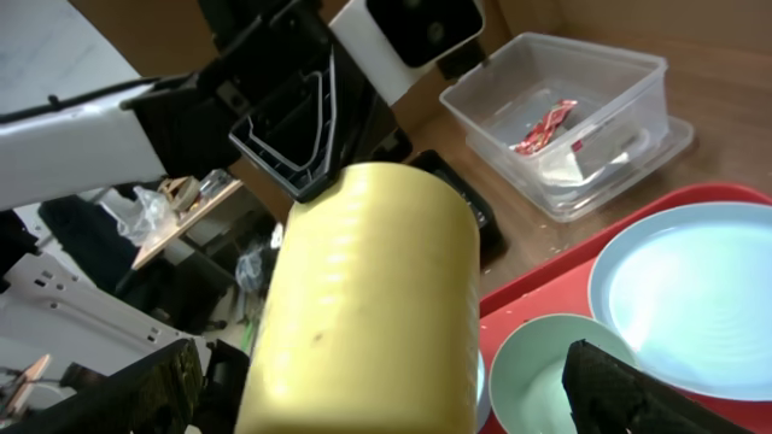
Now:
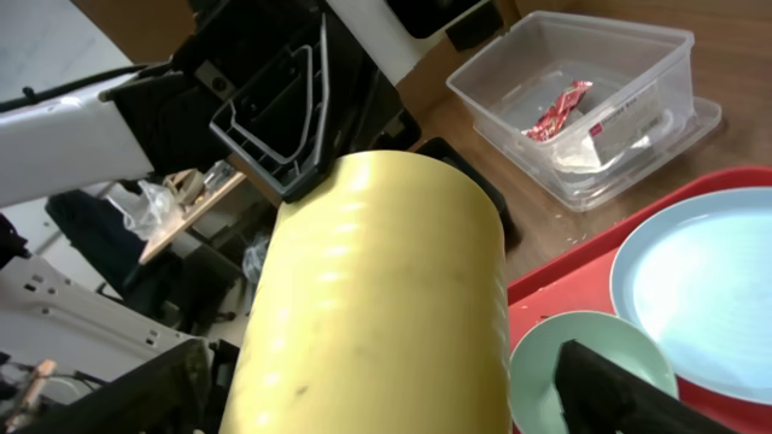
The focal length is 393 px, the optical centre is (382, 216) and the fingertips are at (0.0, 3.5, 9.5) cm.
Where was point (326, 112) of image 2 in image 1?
[334, 129]
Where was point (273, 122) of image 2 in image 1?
[286, 135]
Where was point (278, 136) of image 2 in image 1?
[291, 148]
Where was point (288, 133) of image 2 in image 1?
[301, 145]
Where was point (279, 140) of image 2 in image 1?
[292, 151]
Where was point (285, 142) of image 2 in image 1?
[298, 153]
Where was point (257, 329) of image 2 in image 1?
[277, 298]
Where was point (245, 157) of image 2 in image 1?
[262, 164]
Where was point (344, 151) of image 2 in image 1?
[348, 162]
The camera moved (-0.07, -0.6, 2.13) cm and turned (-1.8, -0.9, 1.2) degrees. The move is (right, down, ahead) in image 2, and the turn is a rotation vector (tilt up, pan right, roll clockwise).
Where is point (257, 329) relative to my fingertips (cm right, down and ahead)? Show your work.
In image 1: (277, 298)
Lens distortion: small
Without the rotation = (277, 298) rotated by (1.8, 0.9, -1.2) degrees = (286, 287)
Shift in y = 287 - 329 = -42 px
Pixels from centre = 287 - 216 = 71 px
Depth = (focal length * move down - pixels from centre * move ahead) / shift = (393 * (-0.6) - 71 * 2.13) / (-42) = (-235.8 - 151.23) / (-42) = -387.03 / (-42) = 9.2 cm
Right of the camera = (x - centre x) * depth / focal length = (257 - 382) * 9.2 / 393 = -2.9 cm
Down from the camera = (y - centre y) * depth / focal length = (329 - 216) * 9.2 / 393 = 2.6 cm
Offset = (right, down, depth) - fingertips = (-2.9, 2.6, 9.2) - (0.0, 3.5, 9.5) = (-2.9, -0.9, -0.3) cm
Between the fingers? maybe
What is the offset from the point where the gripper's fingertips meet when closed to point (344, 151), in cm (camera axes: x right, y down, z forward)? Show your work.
In image 1: (348, 162)
Lens distortion: small
Without the rotation = (348, 162) rotated by (1.8, 0.9, -1.2) degrees = (353, 150)
Shift in x = 353 - 344 = 9 px, too small to triangulate
Depth by eye: about 11.7 cm
Right of the camera = (x - centre x) * depth / focal length = (344 - 382) * 11.7 / 393 = -1.1 cm
Down from the camera = (y - centre y) * depth / focal length = (151 - 216) * 11.7 / 393 = -1.9 cm
Offset = (right, down, depth) - fingertips = (-1.1, -1.9, 11.7) - (0.0, 3.5, 9.5) = (-1.1, -5.4, 2.2) cm
Between the fingers? no
